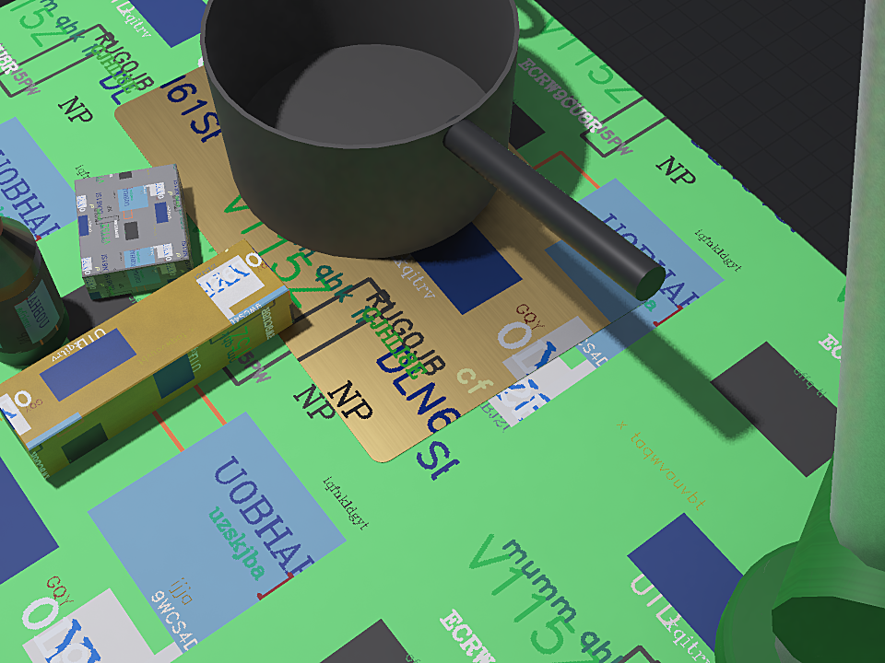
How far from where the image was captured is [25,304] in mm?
786

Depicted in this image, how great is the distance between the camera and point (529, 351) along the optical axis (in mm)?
836

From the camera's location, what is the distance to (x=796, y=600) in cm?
56.6

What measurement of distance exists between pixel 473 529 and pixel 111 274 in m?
0.282

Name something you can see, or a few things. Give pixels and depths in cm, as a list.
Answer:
- box (144,357): 78.9 cm

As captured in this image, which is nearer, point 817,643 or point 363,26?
point 817,643

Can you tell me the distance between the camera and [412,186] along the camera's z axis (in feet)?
2.679

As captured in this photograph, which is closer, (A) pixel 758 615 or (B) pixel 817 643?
(B) pixel 817 643

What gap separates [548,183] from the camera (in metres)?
0.745

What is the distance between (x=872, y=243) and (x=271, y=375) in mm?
486

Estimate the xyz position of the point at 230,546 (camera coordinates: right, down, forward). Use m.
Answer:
(-0.123, 0.125, 0.767)

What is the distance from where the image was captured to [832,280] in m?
0.866

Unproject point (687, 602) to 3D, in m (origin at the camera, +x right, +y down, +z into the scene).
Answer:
(0.138, 0.153, 0.748)

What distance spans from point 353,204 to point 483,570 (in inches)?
9.40

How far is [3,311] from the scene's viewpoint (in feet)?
2.563

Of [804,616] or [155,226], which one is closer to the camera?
[804,616]

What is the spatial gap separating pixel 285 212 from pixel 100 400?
17.3 cm

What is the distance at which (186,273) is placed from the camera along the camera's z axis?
82.1 cm
